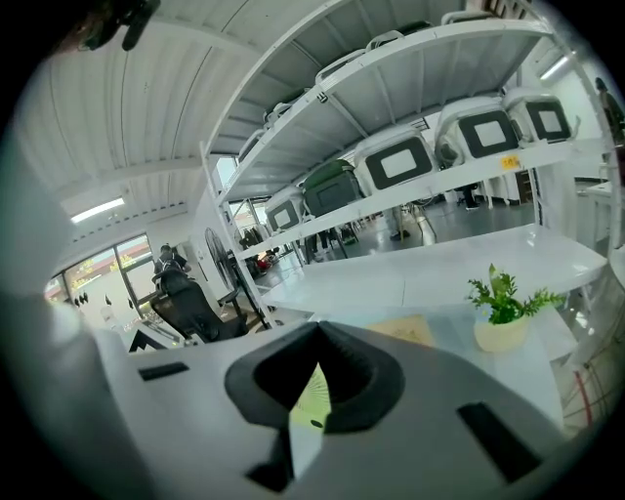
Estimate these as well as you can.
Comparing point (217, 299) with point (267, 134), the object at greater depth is point (217, 299).
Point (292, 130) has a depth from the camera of 0.54 metres.
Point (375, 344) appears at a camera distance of 0.07 metres.
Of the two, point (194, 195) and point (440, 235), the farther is point (194, 195).
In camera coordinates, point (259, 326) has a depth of 1.85 metres.
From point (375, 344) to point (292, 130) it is 0.75 metres.
